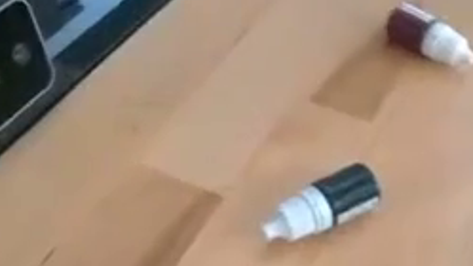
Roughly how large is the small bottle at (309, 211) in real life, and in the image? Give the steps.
Actual span ≈ 4.8 cm
Endpoints: (265, 232), (375, 181)
Span in the image = √((375 - 265)² + (232 - 181)²) = 121 px
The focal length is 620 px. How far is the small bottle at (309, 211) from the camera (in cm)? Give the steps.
Distance = focal length · actual span / span in the image = 620 · 4.8 / 121 = 24.6 cm
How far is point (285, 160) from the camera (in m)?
0.266
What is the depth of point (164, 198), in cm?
24.8
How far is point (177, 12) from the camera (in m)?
0.332
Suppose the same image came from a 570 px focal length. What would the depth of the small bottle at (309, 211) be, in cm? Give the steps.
Distance = focal length · actual span / span in the image = 570 · 4.8 / 121 = 22.6 cm
